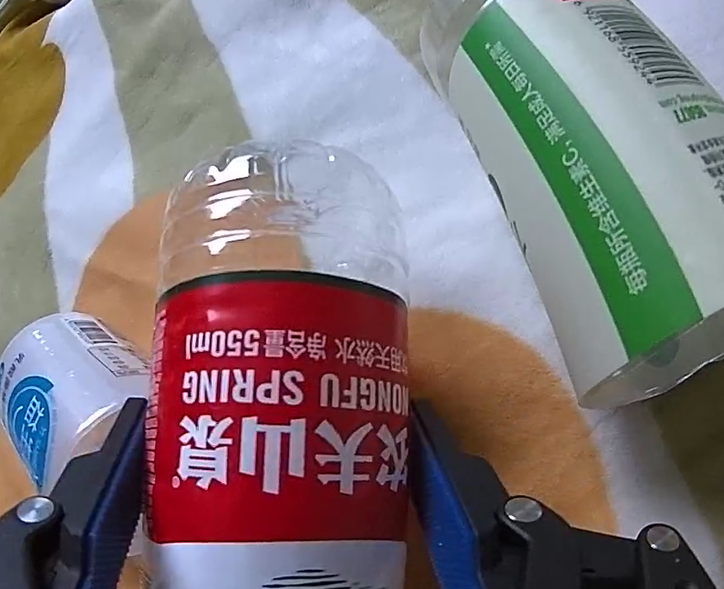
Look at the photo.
Query: Less than 8 inches from the camera: is that where the red-labelled cup seen at (279, 429) is? Write 1 for yes and 0 for no.
Result: 1
Query: Less than 6 inches from the camera: is that where the green-labelled cup seen at (622, 165) is? Write 1 for yes and 0 for no.
Result: 1
Query: Less than 3 inches from the camera: is that where the blue-labelled cup seen at (52, 380) is? Write 1 for yes and 0 for no.
Result: 0
Query: Less than 5 inches from the camera: is that where the surface at (86, 515) is? Write 1 for yes and 0 for no.
Result: 1
